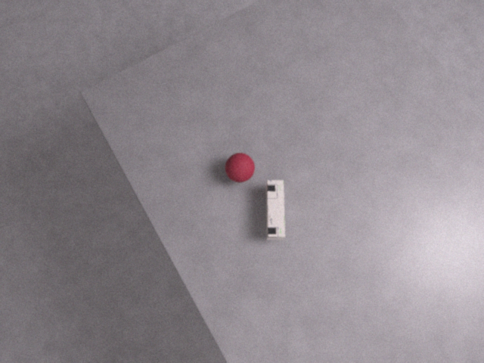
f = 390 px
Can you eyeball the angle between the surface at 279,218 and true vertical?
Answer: approximately 90 deg
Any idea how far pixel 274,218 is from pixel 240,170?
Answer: approximately 125 millimetres
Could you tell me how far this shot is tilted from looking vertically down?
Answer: approximately 16 deg
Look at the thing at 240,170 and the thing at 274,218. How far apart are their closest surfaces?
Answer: approximately 35 millimetres
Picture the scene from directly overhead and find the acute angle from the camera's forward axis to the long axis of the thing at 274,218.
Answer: approximately 1 deg
